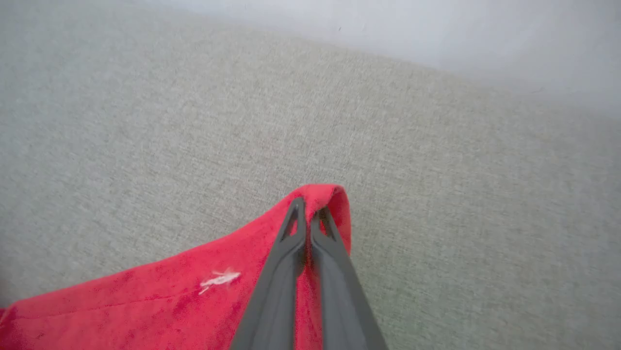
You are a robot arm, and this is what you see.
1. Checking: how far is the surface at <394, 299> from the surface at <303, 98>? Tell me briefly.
Roughly 15.3 cm in a straight line.
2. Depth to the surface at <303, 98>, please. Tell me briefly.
It's roughly 19.4 cm from the lens.
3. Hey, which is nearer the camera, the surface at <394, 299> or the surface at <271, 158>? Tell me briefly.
Going with the surface at <394, 299>.
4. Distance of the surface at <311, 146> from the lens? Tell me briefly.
Depth: 17.3 cm.
